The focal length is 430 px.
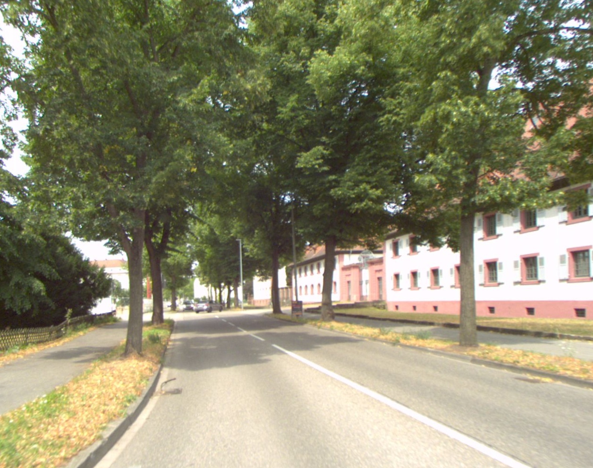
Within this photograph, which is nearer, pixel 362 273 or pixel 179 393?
pixel 179 393

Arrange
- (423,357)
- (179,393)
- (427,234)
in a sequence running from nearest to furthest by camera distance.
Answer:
(179,393), (423,357), (427,234)

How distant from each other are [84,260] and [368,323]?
18.3m

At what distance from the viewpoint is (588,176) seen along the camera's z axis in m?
13.2

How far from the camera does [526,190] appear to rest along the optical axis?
1098 centimetres

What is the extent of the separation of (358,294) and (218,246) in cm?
1903

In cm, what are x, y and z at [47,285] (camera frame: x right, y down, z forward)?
(-1339, 266, 2125)

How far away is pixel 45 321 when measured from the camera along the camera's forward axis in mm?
20795

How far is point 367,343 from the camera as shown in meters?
15.3

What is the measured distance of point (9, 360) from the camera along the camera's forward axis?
10062 mm

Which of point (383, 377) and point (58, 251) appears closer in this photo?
point (383, 377)

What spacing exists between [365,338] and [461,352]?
510cm

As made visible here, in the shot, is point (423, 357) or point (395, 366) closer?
point (395, 366)

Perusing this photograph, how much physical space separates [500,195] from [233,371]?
7474 millimetres

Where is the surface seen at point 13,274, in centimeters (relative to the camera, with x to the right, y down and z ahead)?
(-1292, 174, 1792)

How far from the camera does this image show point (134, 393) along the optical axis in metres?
6.72

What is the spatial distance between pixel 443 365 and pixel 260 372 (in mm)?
4542

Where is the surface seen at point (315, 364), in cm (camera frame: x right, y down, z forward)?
(44, 343, 1103)

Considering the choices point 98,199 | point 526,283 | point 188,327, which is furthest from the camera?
point 526,283

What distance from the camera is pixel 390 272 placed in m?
42.6

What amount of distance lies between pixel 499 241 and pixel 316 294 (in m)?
37.3

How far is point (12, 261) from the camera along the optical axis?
19047 mm

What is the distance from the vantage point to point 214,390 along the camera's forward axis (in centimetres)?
758
